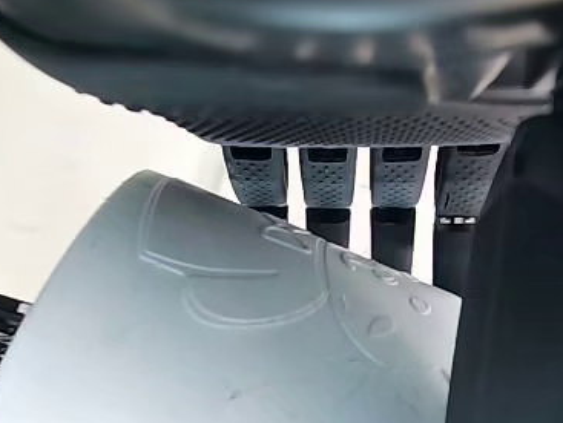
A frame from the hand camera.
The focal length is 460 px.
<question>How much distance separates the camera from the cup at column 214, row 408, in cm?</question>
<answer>6.7</answer>
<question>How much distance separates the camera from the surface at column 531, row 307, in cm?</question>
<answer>4.4</answer>
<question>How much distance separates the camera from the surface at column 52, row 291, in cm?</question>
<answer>7.2</answer>
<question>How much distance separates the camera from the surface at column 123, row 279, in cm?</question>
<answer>7.4</answer>
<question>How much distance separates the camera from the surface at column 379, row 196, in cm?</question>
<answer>12.2</answer>
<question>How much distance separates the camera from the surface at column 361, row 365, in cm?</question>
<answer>7.2</answer>
